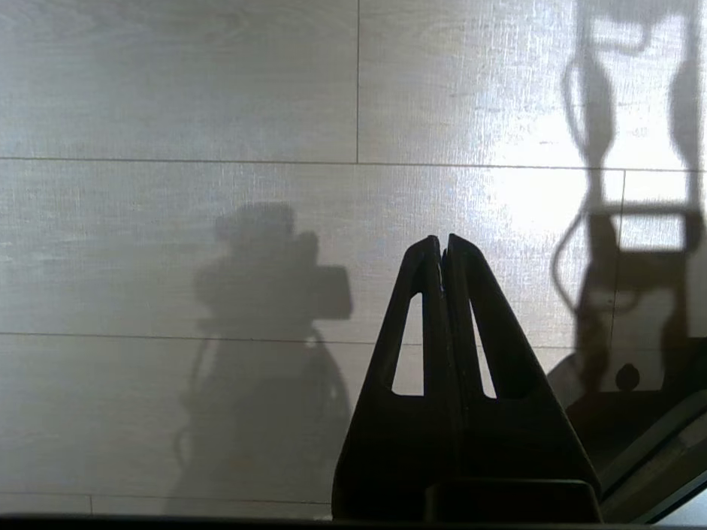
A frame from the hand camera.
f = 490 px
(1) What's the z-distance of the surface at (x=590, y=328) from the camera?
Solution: The depth is 0.511m.
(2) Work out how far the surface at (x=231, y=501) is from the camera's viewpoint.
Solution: That's 0.586m.
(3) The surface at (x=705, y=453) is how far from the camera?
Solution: Its depth is about 0.295m.
